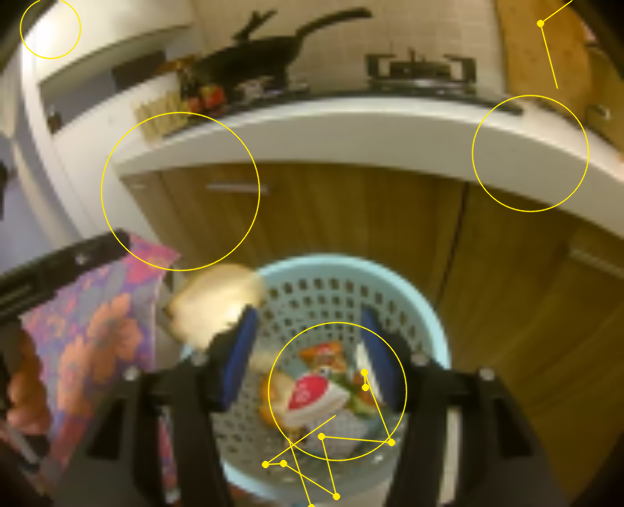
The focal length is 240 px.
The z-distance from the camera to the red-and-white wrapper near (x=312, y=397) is 11.5 in.
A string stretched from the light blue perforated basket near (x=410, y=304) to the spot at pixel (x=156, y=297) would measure 11.4 in.
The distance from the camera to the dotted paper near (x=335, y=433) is 10.5 in.
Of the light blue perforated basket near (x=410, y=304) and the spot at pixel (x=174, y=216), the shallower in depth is the light blue perforated basket near (x=410, y=304).
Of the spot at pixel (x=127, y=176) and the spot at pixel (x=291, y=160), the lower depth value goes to the spot at pixel (x=291, y=160).
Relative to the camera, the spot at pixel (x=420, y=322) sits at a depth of 8.6 in.
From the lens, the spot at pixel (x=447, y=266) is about 9.9 in away.
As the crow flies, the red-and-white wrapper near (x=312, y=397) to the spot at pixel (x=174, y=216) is 23.1 in.
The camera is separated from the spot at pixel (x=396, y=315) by 10.5 in.
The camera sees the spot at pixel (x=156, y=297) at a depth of 9.5 in.
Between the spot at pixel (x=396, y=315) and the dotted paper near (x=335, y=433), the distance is 7.5 in.
